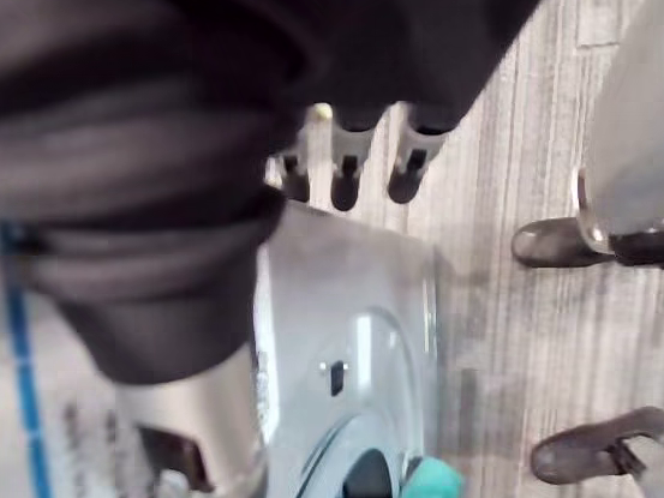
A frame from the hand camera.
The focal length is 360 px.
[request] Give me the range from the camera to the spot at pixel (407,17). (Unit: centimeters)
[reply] Roughly 6.9 centimetres
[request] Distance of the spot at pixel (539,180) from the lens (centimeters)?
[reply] Roughly 49.9 centimetres
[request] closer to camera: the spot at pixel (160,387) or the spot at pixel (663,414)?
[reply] The spot at pixel (160,387)
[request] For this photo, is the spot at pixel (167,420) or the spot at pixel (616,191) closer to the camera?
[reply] The spot at pixel (167,420)
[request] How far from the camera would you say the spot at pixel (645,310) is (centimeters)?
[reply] Roughly 46.8 centimetres
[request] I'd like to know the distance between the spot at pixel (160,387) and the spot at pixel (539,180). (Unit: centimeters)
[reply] Roughly 55.3 centimetres
